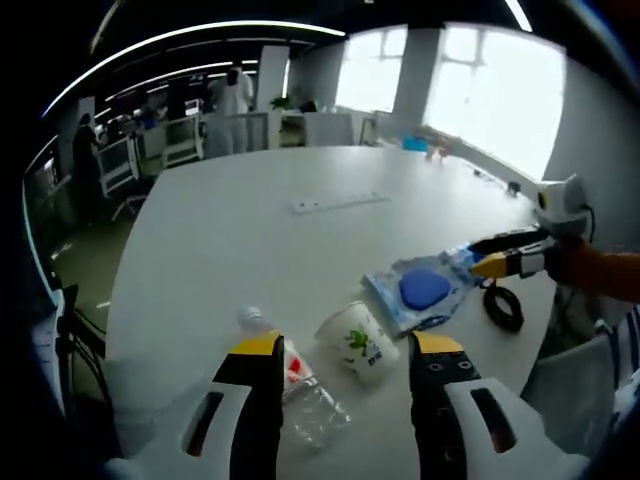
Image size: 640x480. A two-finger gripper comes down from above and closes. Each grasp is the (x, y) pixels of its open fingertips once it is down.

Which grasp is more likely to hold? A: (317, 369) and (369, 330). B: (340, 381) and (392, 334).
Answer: B

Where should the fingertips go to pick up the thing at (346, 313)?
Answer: [[331, 362], [382, 324]]

